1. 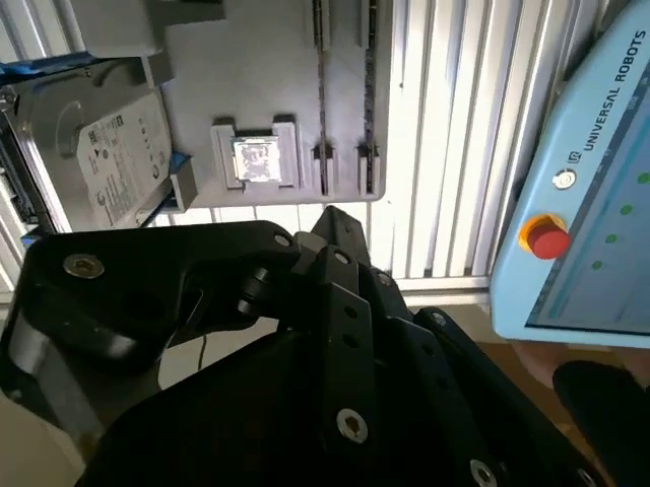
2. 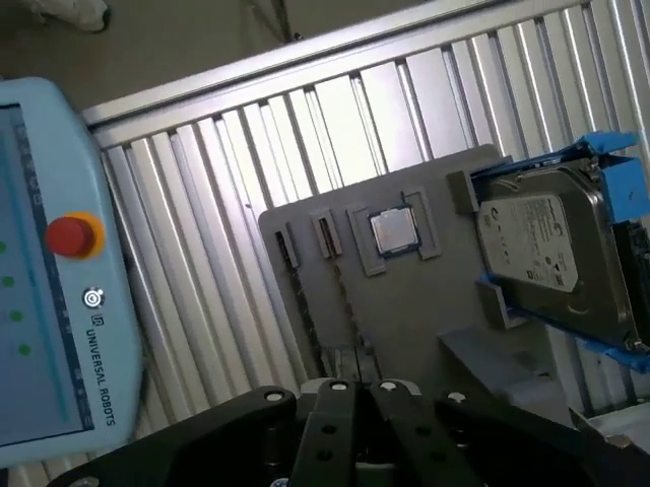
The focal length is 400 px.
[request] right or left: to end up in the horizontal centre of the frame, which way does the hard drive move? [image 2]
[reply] left
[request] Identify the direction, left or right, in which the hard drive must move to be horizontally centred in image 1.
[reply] right
